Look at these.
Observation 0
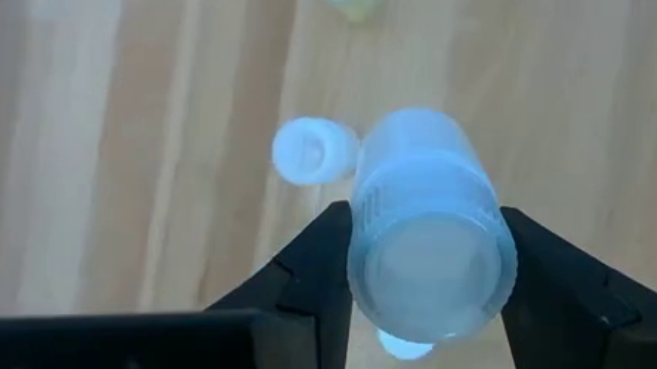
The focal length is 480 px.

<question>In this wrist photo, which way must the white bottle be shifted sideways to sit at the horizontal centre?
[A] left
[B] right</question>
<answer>A</answer>
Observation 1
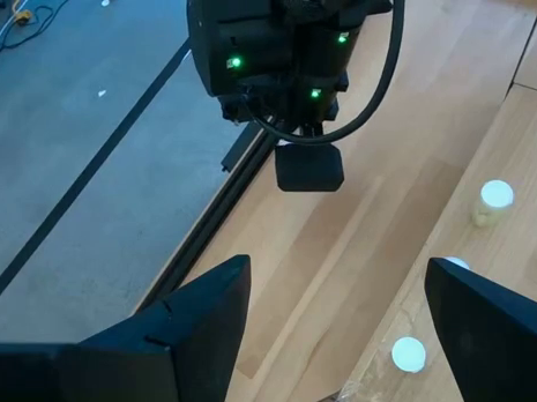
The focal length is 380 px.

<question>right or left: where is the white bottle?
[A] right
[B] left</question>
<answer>A</answer>
